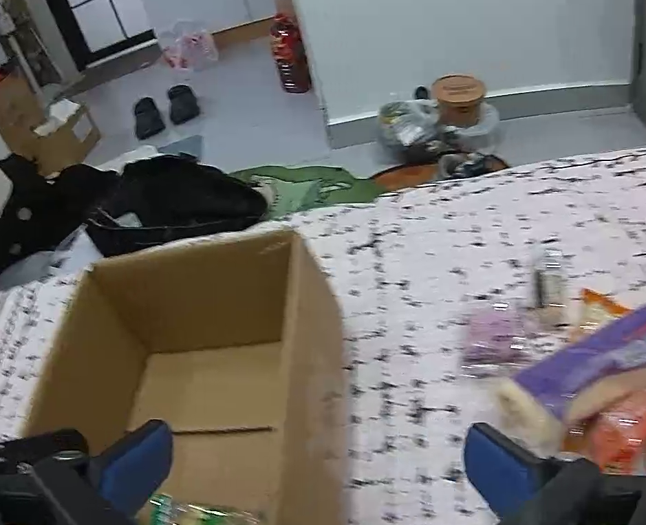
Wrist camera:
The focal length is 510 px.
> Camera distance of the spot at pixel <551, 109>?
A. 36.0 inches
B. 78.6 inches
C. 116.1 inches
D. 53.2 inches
D. 53.2 inches
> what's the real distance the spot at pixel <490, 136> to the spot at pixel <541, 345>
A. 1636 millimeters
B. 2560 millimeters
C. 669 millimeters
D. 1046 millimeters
D. 1046 millimeters
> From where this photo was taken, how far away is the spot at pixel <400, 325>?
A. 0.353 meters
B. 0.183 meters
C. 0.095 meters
A. 0.353 meters
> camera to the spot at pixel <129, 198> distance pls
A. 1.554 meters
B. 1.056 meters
B. 1.056 meters
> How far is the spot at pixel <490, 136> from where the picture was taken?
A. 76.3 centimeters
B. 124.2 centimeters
B. 124.2 centimeters
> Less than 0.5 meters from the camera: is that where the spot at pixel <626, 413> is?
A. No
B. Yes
B. Yes
